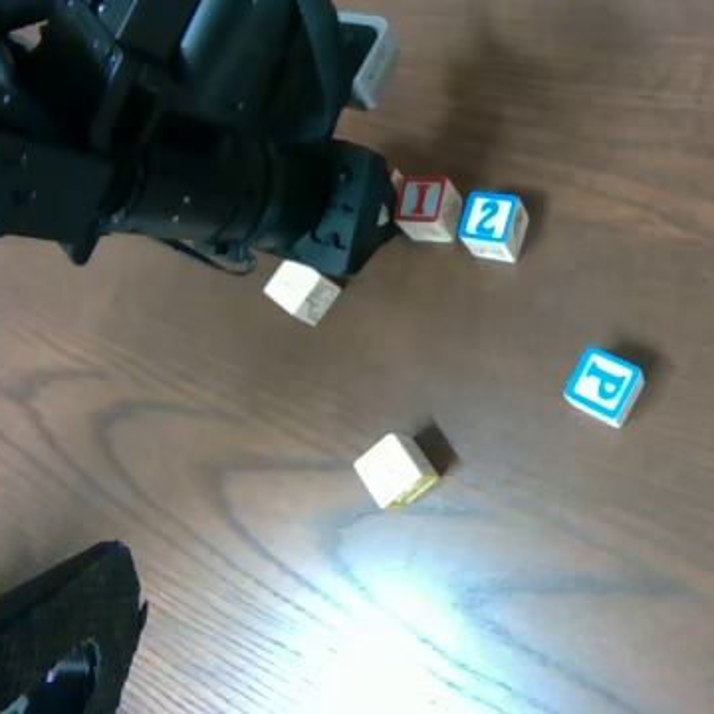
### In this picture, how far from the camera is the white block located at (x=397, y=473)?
Roughly 35.1 centimeters from the viewpoint.

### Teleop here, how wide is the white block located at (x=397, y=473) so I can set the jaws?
3.5 centimeters, roughly.

